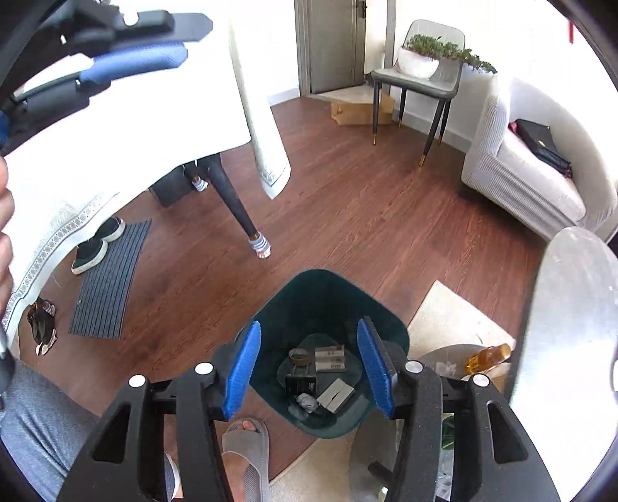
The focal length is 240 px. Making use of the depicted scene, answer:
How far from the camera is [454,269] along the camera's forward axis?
0.70m

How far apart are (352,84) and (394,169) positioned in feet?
5.76

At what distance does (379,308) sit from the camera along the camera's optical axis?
35.8 cm

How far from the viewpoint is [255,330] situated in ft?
0.36

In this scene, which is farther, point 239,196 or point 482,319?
point 239,196

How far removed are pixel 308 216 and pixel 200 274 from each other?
436mm

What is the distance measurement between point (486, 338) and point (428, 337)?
220 millimetres

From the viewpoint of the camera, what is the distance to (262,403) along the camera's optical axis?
0.51 m

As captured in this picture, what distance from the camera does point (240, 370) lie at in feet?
0.27

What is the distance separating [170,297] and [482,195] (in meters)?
1.44

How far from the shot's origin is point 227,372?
0.248 ft

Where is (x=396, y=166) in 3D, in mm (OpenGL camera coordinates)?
(439, 468, -1056)

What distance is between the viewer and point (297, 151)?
1.15 m

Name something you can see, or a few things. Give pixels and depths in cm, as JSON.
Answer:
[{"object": "green bin", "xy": [328, 297], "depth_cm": 45.6}, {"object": "crumpled wad", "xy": [306, 402], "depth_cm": 47.0}]

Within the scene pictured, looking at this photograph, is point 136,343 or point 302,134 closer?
point 136,343

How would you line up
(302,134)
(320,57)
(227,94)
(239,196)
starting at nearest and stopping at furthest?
(227,94) → (239,196) → (302,134) → (320,57)

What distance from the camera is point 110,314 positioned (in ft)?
2.11

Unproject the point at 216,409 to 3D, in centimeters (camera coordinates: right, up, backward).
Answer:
(-2.9, -4.7, -6.0)
